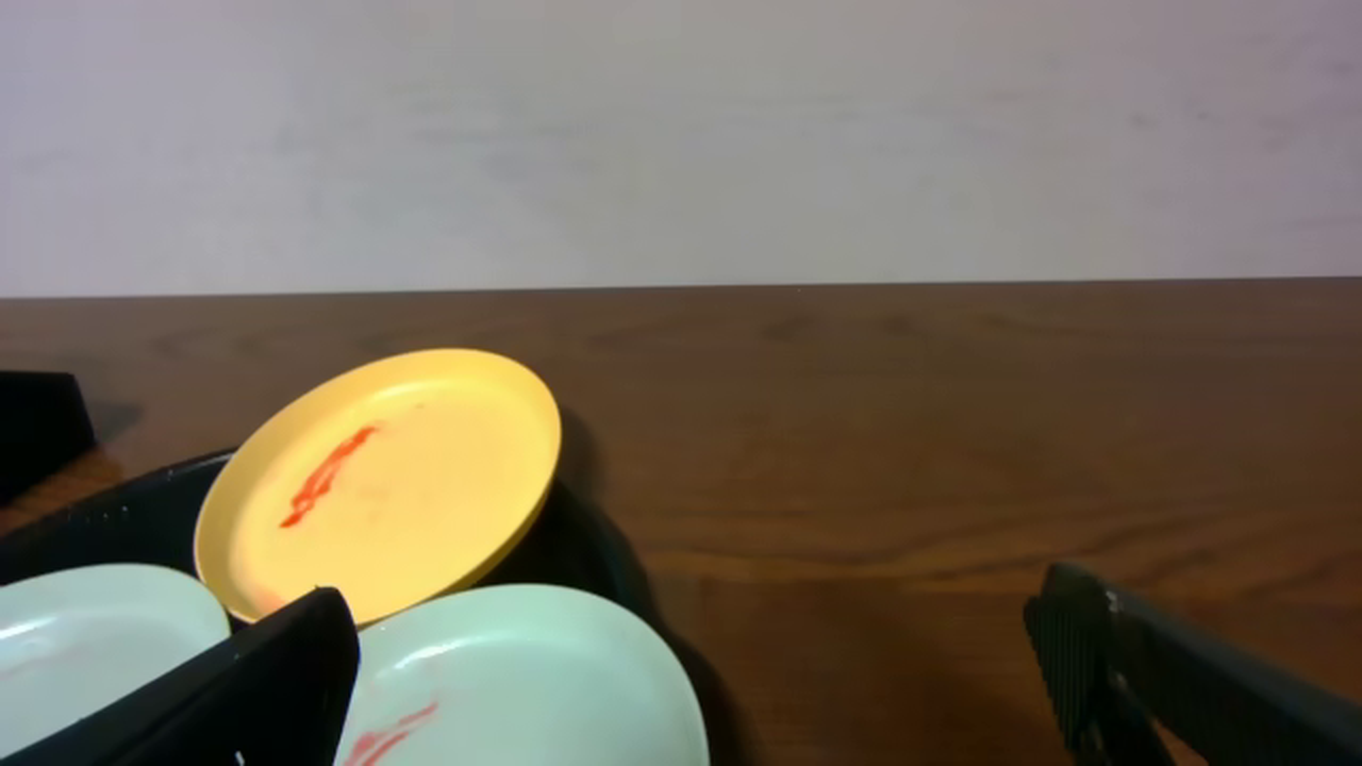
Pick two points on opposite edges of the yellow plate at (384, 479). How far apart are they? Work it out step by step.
True size ≈ 17.7 cm
Edge pixels: (194, 556), (560, 423)
Size in the image = sqrt((560 - 194)^2 + (556 - 423)^2) = 389 px
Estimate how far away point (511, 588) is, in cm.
27.2
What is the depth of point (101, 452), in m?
0.45
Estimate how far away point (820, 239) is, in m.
0.58
